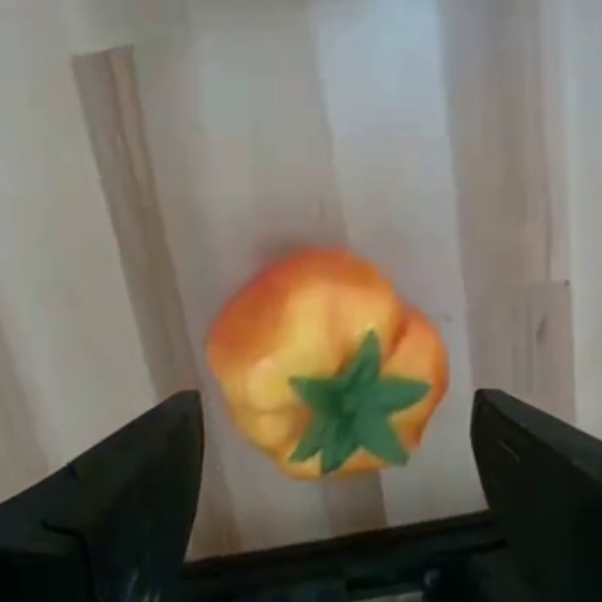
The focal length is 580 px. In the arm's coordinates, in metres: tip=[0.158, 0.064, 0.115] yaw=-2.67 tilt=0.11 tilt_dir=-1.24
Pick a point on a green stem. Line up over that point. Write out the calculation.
Green stem: pixel (326, 386)
Going straight down, the gripper lands at: (315, 327)
Gap right in the picture ≈ 0.003 m
Gap up in the picture ≈ -0.017 m
Picture right, in the arm's axes = (cos(yaw), sin(yaw)) = (cos(-2.67), sin(-2.67)) = (-0.891, -0.454)
Picture up, in the arm's axes = (-sin(yaw), cos(yaw)) = (0.454, -0.891)
Move = gap right × picture right + gap up × picture up = 0.003 × (-0.891, -0.454) + (-0.017) × (0.454, -0.891) = (-0.010, 0.014) m
Target = tip + move = (0.158, 0.064) + (-0.010, 0.014) = (0.148, 0.078) m
Length of the move = √((-0.010)² + 0.014²) = 0.017 m
Lined up already (within 0.02 m)? 0.017 < 0.02, so yes
